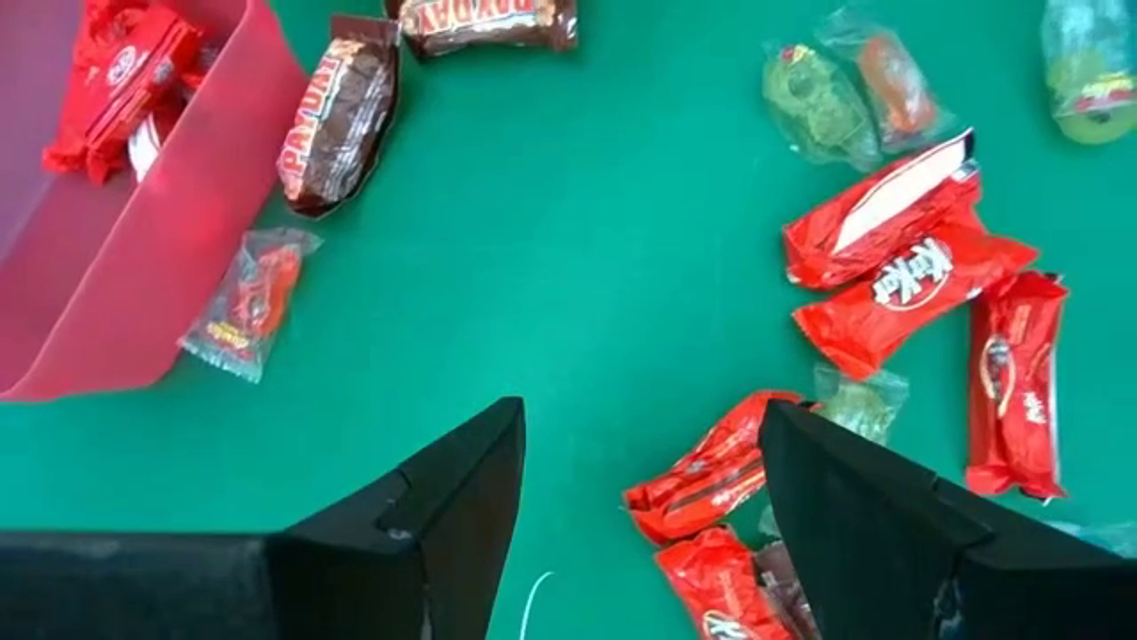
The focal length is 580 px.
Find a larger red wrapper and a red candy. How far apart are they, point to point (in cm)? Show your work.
Larger red wrapper: pixel (1017, 312), depth ~ 22.7 cm
Red candy: pixel (858, 326), depth ~ 23.1 cm
Gap across the image ~ 6.2 cm
Depth gap = 23.1 - 22.7 = 0.4 cm
Distance = sqrt(gap across the image**2 + depth gap**2) = sqrt(6.2**2 + 0.4**2) = 6.2 cm
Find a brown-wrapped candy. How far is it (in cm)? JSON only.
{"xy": [329, 153], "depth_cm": 25.7}
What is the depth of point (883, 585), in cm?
6.7
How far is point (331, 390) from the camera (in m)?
0.261
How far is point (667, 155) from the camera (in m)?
0.267
